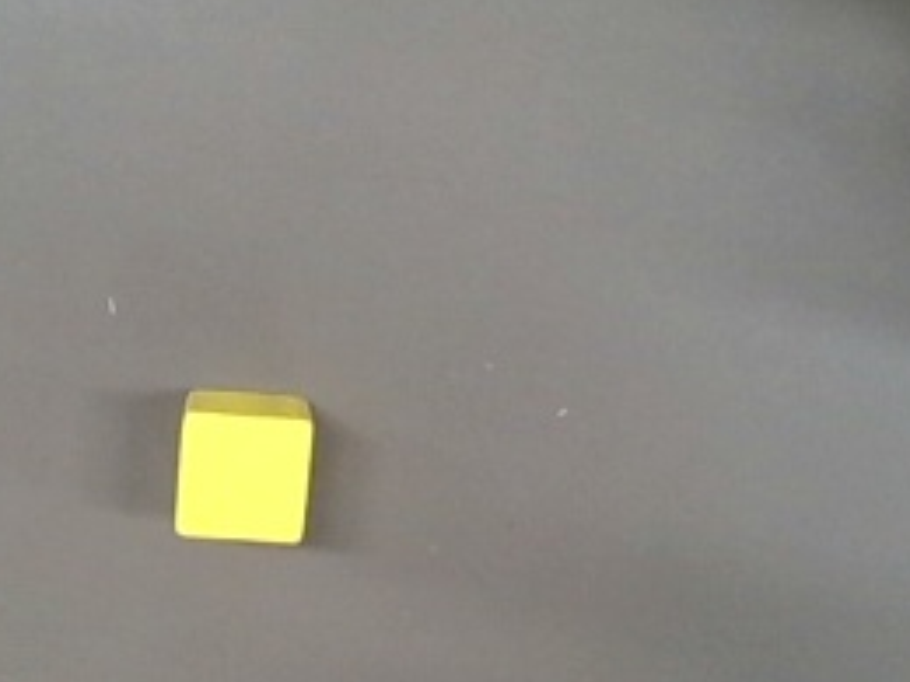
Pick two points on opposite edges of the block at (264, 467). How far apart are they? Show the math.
Actual span: about 5.4 cm
Endpoints: (175, 462), (314, 471)
Span in the image = sqrt((314 - 175)^2 + (471 - 462)^2) = 139 px
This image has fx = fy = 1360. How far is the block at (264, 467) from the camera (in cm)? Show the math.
Distance from the camera = focal length * actual span / span in the image = 1360 * 5.4 / 139 = 52.8 cm
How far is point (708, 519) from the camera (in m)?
0.578
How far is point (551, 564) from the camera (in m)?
0.582
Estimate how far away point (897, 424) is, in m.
0.571
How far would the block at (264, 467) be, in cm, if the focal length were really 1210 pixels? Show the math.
Distance from the camera = focal length * actual span / span in the image = 1210 * 5.4 / 139 = 47.0 cm
